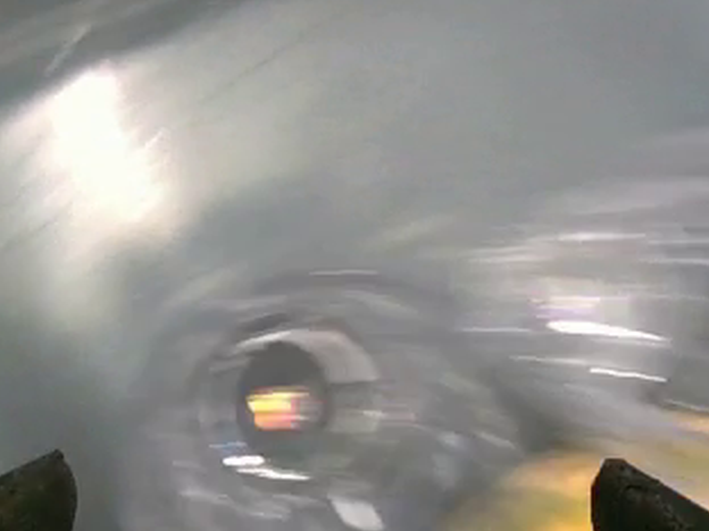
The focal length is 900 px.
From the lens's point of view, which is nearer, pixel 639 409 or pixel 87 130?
pixel 87 130

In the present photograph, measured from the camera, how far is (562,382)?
0.291 metres

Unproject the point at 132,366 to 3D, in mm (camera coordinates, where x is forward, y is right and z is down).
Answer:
(266, -66, 30)

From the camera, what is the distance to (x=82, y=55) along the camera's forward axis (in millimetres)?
262

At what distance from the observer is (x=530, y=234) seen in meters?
0.288

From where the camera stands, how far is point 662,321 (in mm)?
297

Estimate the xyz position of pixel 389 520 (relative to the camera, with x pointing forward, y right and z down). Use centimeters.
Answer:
(28.1, 1.1, 8.2)

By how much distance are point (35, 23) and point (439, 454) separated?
0.175 m

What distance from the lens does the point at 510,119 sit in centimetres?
28.7

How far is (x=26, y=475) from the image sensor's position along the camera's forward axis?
12.9cm

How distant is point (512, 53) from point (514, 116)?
20mm

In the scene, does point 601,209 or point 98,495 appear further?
point 601,209

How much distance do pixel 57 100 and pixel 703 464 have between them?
0.704 feet

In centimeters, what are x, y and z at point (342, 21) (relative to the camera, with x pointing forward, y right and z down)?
(27.6, -0.4, -7.2)

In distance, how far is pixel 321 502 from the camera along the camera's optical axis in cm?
27.7

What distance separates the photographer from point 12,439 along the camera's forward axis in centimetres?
25.9

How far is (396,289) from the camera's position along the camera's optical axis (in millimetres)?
281

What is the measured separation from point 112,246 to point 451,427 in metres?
0.119

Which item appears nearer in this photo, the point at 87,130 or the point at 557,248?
the point at 87,130

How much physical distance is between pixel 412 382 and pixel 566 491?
5.9cm

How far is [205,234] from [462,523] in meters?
0.124
